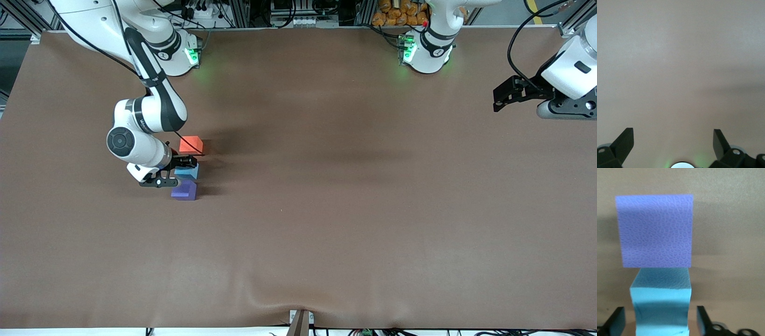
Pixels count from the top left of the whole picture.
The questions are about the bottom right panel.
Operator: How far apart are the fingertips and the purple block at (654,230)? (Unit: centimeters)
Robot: Approximately 9.5 centimeters.
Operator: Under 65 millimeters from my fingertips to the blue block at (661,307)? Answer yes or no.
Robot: Yes.
